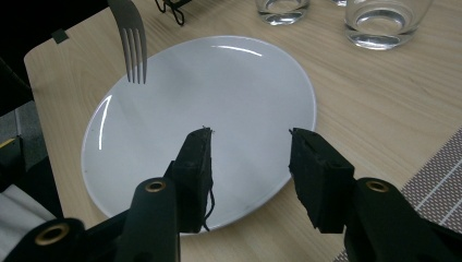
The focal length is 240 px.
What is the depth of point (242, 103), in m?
0.218
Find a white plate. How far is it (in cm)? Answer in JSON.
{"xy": [228, 84], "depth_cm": 23.5}
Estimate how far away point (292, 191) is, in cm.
16.9
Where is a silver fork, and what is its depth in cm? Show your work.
Location: (124, 10)
Opposite edges: (122, 42), (145, 36)
Apparent size = sqrt((145 - 122)**2 + (42 - 36)**2) = 24 px
Physical size ~ 1.7 cm
Distance from the camera = focal length * physical size / apparent size = 240 * 1.7 / 24 = 17.0 cm
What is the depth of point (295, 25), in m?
0.275
